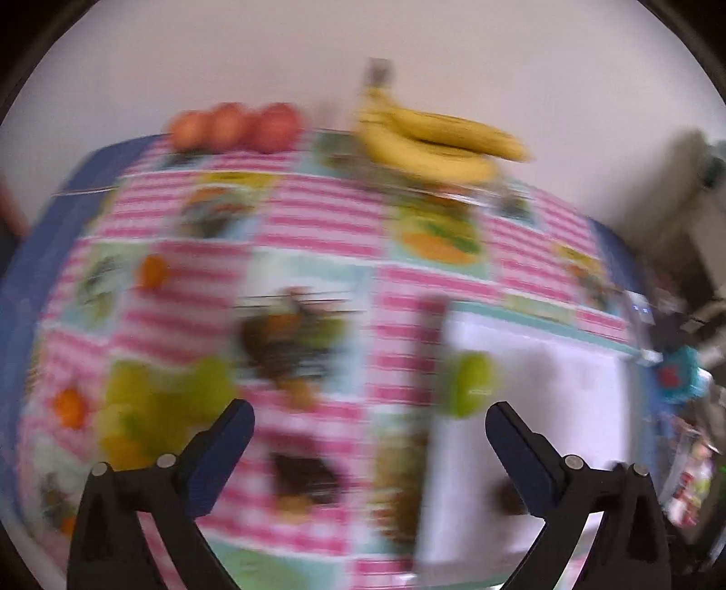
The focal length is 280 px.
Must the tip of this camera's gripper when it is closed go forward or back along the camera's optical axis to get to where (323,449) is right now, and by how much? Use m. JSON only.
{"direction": "forward", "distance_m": 0.053}

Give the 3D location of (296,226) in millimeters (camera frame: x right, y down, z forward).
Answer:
(-70, -90, 254)

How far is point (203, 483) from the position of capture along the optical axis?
0.205 ft

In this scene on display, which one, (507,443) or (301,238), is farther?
(301,238)

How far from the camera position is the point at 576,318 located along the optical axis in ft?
0.853

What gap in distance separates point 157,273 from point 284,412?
0.167 m

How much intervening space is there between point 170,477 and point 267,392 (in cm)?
14.0

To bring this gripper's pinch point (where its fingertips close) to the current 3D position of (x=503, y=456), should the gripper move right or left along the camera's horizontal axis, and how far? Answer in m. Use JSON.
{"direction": "right", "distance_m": 0.052}

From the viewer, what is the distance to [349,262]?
24.5 cm

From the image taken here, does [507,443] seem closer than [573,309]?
Yes

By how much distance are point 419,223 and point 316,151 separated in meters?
0.182

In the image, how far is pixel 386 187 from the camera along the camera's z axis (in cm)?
27.8

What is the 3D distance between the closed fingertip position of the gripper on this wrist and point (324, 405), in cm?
7.9

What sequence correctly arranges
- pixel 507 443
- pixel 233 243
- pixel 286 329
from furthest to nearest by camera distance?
pixel 233 243 → pixel 286 329 → pixel 507 443

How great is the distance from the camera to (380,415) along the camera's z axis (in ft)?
0.654

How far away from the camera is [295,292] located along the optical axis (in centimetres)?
22.9

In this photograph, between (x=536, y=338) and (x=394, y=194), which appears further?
(x=394, y=194)

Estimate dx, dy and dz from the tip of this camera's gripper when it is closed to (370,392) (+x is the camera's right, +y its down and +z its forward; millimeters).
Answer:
(2, 20, 75)

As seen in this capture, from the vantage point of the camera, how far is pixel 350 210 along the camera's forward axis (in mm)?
274

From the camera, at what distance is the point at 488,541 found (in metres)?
0.160

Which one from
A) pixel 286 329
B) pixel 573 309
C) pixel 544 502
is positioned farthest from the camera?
pixel 573 309

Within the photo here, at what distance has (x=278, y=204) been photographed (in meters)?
0.265

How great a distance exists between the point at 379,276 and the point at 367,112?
170 mm

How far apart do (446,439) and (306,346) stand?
0.427ft

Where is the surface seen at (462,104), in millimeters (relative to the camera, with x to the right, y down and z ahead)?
(134, -305, 290)

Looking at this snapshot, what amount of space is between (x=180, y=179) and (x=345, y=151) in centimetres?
22.8

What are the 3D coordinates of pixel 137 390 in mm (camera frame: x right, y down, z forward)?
(-195, 60, 170)
